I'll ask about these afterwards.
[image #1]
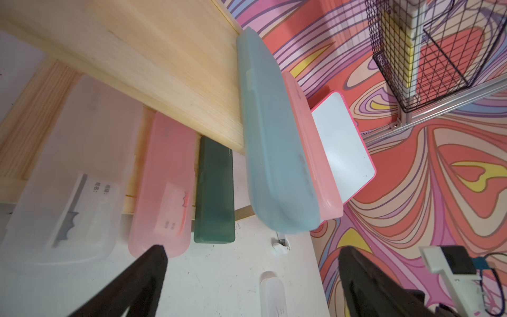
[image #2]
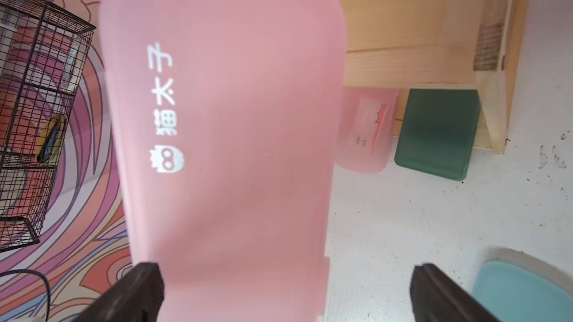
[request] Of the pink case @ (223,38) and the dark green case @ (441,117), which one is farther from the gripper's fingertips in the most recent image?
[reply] dark green case
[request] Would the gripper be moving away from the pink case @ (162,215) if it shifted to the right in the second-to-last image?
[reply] yes
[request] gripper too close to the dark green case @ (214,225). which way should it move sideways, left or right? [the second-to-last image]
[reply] right
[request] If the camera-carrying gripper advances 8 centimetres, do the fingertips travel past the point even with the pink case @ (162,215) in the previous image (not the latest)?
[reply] no
